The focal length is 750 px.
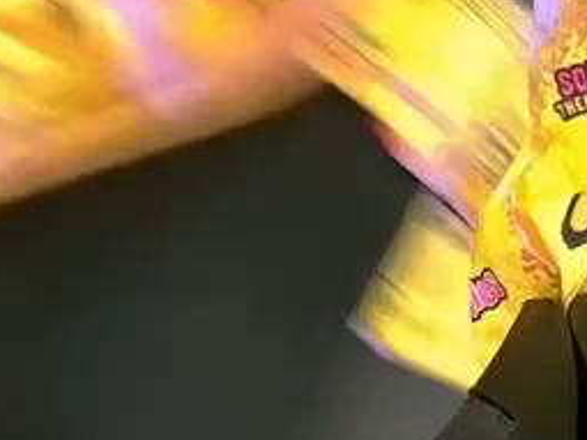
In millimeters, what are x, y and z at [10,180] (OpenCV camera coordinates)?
(-92, -13, 279)

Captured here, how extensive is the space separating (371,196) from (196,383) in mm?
99

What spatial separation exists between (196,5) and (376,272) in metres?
0.120

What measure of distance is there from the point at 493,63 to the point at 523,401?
8.83 inches

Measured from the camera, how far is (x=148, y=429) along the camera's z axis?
1.012 ft

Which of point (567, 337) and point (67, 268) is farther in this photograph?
point (67, 268)

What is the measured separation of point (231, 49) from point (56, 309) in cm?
12.0

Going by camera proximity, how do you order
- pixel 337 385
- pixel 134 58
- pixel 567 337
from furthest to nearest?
1. pixel 337 385
2. pixel 134 58
3. pixel 567 337

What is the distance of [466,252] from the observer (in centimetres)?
28.6

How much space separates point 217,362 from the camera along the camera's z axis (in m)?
0.307

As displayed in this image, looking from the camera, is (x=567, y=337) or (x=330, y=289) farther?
(x=330, y=289)

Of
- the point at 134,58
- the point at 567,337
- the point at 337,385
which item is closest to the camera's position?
the point at 567,337

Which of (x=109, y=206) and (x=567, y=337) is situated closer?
(x=567, y=337)

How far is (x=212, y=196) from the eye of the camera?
30.6 cm

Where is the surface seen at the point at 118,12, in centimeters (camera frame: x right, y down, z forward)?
(-5.6, -6.9, 26.6)

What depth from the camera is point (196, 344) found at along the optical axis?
0.307 m

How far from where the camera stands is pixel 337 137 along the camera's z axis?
0.302 m

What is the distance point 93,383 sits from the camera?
12.20 inches

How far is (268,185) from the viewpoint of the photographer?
0.304 meters

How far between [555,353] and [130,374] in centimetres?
24.9

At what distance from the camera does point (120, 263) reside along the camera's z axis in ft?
1.013

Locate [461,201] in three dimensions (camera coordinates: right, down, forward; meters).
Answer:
(0.066, -0.007, 0.285)

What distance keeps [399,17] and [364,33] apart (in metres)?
0.015
